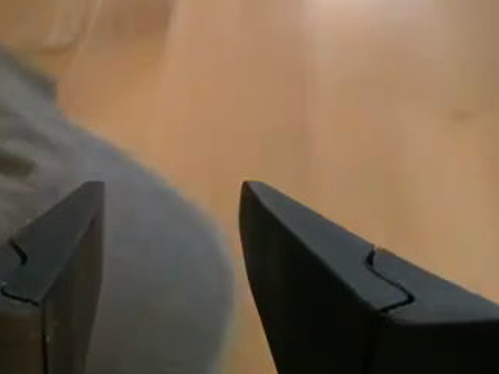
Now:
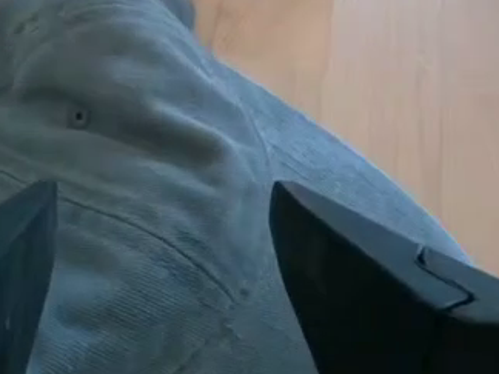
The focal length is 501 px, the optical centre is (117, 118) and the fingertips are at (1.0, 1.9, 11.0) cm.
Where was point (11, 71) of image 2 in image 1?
out of view
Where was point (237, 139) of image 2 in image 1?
[79, 173]
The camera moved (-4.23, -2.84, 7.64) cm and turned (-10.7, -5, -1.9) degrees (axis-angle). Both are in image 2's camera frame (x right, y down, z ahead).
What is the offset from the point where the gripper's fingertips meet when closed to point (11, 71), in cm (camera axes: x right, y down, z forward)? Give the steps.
Match in image 1: out of view, so can't triangulate
Depth ≈ 17.6 cm
Right of the camera = (x - centre x) × depth / focal length = (11 - 117) × 17.6 / 501 = -3.7 cm
Down from the camera = (y - centre y) × depth / focal length = (71 - 118) × 17.6 / 501 = -1.7 cm
Offset = (right, down, depth) - fingertips = (-3.7, -1.7, 17.6) - (1.0, 1.9, 11.0) = (-4.7, -3.6, 6.6) cm
Would closing now pinch that exact spot? no
